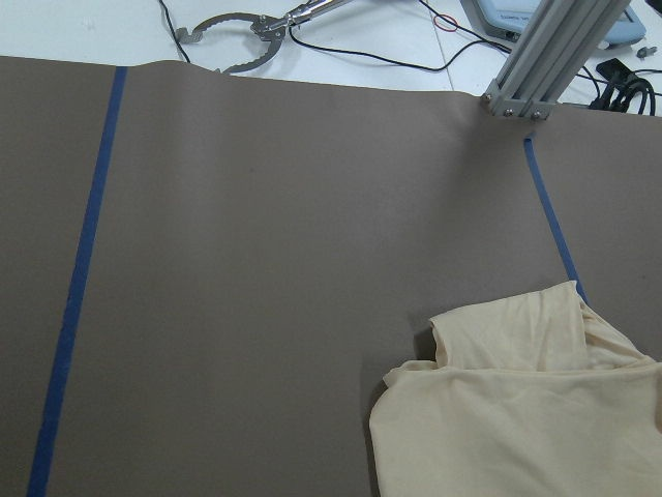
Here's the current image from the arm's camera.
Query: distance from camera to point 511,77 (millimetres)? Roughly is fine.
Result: 466 millimetres
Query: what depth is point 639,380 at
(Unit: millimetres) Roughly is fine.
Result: 362 millimetres
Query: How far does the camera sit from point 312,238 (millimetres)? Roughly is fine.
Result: 388 millimetres
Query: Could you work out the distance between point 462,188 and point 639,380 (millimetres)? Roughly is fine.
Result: 208 millimetres
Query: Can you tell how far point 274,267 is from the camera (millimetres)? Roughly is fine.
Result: 368 millimetres
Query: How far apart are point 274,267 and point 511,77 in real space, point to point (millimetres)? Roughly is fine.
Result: 300 millimetres
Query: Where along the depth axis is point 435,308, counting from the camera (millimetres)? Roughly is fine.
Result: 378 millimetres
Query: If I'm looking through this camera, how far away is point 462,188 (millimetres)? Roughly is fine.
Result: 445 millimetres
